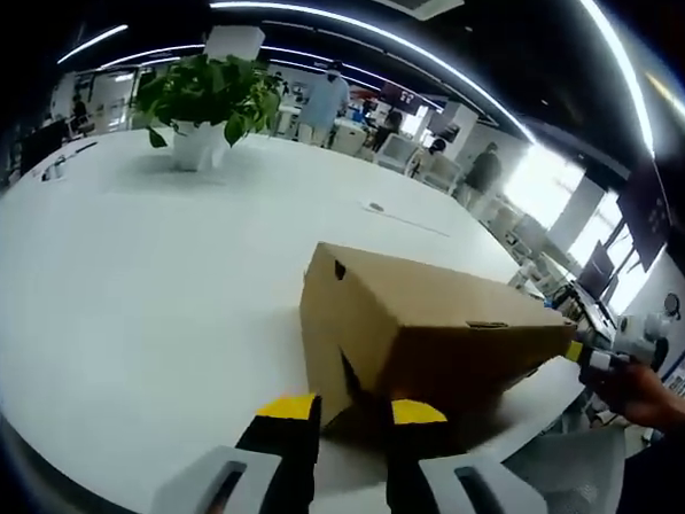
What distance separates the spot at pixel (366, 201) from the camera? Give it in cm. About 62.9 cm
What distance separates the spot at pixel (539, 409) from the camera? Give it in cm. About 24.6 cm
What distance separates the spot at pixel (294, 220) from the camera? Give it in cm. About 42.5 cm
What distance separates the spot at pixel (215, 157) from the camera? Give it in cm. About 49.5 cm
What distance separates the spot at pixel (546, 256) from the camera? Give it in cm. About 166.2 cm
What distance separates the spot at pixel (522, 442) from the camera? Give it in cm. About 19.1 cm
From the camera, how far is the spot at pixel (480, 272)? Give it in cm. About 55.5 cm
